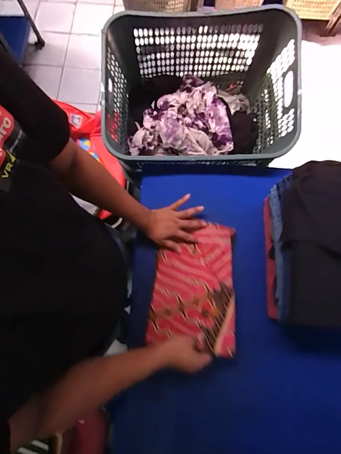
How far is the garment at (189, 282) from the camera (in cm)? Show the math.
Edge pixels: (212, 223), (213, 355)
Physical span: about 34.7 cm
Apparent span = sqrt((213 - 212)^2 + (355 - 223)^2) = 132 px
Focal length: about 230 px
Depth = focal length * physical span / apparent span = 230 * 34.7 / 132 = 60.5 cm
